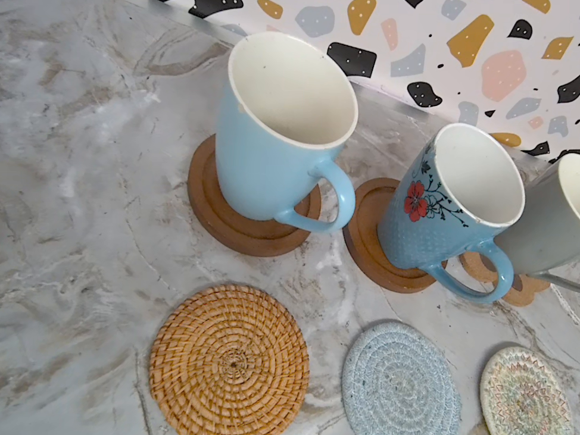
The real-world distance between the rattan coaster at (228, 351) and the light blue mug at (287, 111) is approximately 17 centimetres.
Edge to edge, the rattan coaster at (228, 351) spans 10 centimetres.
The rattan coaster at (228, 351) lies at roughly 28 centimetres from the camera.
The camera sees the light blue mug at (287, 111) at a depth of 29 centimetres.
